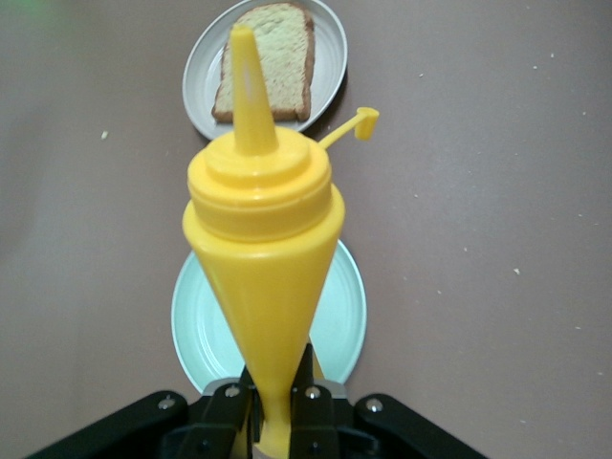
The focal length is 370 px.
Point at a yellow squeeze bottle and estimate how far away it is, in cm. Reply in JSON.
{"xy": [264, 215], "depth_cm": 7.8}
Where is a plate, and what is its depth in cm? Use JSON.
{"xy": [203, 69], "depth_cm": 44.3}
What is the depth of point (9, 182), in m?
0.51
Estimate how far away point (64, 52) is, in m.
0.54
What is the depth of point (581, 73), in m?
0.35
